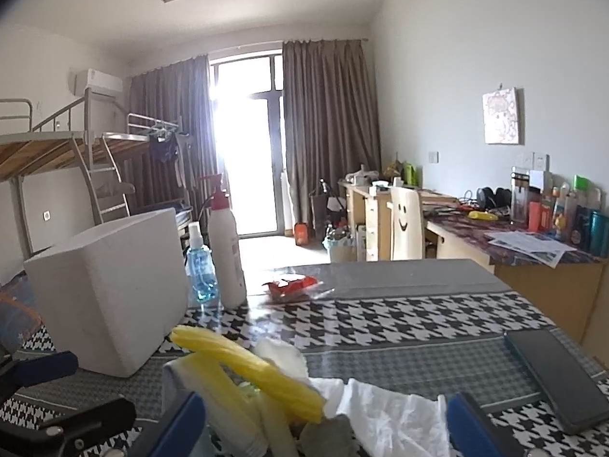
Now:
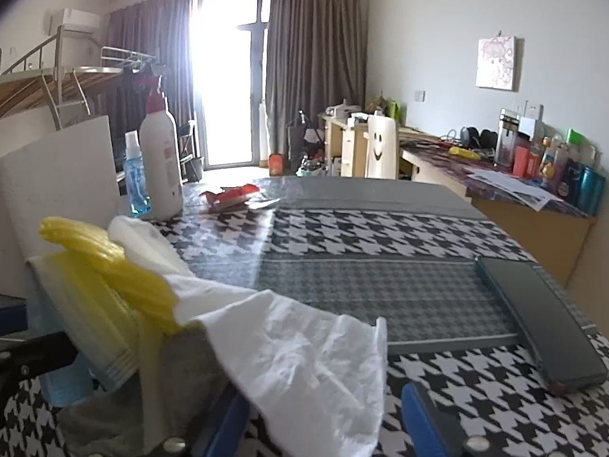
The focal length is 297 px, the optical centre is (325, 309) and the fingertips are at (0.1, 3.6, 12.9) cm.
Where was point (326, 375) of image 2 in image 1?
[407, 440]
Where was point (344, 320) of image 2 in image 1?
[413, 399]
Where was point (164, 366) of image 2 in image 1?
[305, 445]
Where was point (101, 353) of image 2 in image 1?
[243, 437]
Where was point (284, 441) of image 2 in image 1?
out of view
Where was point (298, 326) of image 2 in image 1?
[381, 406]
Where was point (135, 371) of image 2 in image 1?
[267, 447]
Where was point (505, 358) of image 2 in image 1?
[531, 412]
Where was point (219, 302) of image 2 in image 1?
[339, 400]
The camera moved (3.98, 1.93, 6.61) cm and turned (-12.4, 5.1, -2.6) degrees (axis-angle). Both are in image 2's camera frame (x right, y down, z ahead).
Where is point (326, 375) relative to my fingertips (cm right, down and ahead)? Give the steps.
Match in image 1: (407, 440)
Lens distortion: too large to triangulate
Depth ≈ 16.0 cm
Right of the camera = (x − centre x) × depth ÷ focal length = (326 − 325) × 16.0 ÷ 297 = 0.1 cm
Down from the camera = (y − centre y) × depth ÷ focal length = (375 − 309) × 16.0 ÷ 297 = 3.6 cm
From the fingertips = (right, down, depth) − fingertips = (0.1, 3.6, 16.0) − (0.1, 3.6, 12.9) = (0.0, 0.0, 3.1) cm
Would closing now pinch that exact spot? no
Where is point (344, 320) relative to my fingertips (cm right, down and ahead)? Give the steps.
Match in image 1: (413, 399)
Lens distortion: too large to triangulate
Depth ≈ 19.3 cm
Right of the camera = (x − centre x) × depth ÷ focal length = (344 − 325) × 19.3 ÷ 297 = 1.2 cm
Down from the camera = (y − centre y) × depth ÷ focal length = (320 − 309) × 19.3 ÷ 297 = 0.7 cm
From the fingertips = (right, down, depth) − fingertips = (1.2, 0.7, 19.3) − (0.1, 3.6, 12.9) = (1.1, -2.9, 6.4) cm
Would closing now pinch that exact spot? no
